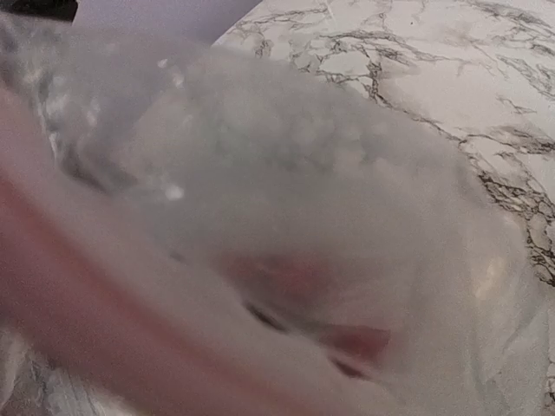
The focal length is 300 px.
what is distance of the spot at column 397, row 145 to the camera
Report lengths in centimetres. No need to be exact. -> 22 cm
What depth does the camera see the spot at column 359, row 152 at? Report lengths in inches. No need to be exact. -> 9 in
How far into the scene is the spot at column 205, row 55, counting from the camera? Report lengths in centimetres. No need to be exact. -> 43 cm
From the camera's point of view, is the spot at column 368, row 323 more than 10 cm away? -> yep
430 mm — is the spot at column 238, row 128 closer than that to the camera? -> yep
